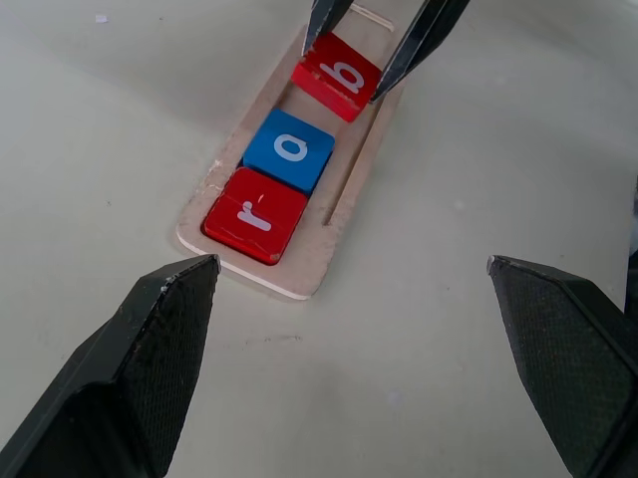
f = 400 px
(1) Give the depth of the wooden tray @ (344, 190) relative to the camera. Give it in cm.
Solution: 17.2 cm.
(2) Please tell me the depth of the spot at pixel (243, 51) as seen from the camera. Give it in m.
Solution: 0.189 m.
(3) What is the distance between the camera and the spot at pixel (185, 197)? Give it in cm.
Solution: 15.5 cm.
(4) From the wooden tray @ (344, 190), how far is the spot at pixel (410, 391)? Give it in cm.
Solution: 8.6 cm.
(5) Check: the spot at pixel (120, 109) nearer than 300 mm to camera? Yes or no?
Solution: Yes.
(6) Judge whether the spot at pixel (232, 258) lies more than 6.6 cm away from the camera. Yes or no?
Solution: Yes.
